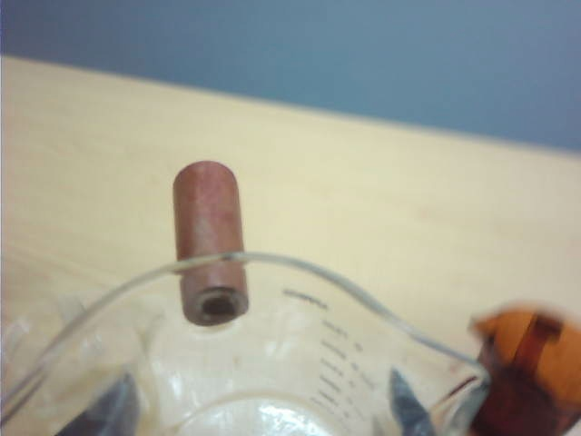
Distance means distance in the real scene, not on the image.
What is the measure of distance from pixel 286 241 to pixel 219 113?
0.265m

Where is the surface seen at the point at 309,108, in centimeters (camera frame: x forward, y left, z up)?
(56.3, -1.8, 14.7)

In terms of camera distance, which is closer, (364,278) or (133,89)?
(364,278)

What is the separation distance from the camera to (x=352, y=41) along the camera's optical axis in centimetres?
49.8

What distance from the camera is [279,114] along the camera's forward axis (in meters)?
0.549

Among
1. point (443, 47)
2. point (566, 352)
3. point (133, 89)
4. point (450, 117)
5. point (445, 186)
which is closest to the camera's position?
point (566, 352)

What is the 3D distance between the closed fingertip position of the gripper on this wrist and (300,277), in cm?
21.7

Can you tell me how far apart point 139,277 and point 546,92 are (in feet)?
1.571

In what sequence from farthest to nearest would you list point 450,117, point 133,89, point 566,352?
point 133,89 > point 450,117 > point 566,352

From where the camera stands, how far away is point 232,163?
441 millimetres

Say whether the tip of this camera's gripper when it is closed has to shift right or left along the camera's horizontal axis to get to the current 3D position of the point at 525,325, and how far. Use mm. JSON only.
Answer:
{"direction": "right", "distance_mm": 128}

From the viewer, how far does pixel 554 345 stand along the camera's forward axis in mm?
210

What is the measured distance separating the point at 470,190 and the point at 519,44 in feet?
0.585

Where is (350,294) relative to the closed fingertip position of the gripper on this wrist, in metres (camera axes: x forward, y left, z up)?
(0.197, -0.048, -0.018)

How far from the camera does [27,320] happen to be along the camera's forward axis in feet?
0.861

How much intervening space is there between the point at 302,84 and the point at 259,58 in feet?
0.214

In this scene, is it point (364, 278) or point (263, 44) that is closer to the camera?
point (364, 278)

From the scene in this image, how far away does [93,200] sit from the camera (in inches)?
14.54

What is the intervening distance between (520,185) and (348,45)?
0.255m

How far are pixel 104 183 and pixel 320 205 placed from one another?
204 mm

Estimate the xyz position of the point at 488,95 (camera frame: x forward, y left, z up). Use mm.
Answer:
(496, -231, 144)

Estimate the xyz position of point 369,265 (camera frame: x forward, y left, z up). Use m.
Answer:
(0.327, -0.058, -0.039)

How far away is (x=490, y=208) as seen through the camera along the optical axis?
0.406 m

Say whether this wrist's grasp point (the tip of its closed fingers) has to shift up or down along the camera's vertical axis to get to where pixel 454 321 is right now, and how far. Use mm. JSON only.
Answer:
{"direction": "down", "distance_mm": 35}

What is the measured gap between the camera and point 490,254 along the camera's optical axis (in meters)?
0.348

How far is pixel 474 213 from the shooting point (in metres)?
0.396

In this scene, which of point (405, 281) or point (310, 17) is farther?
point (310, 17)
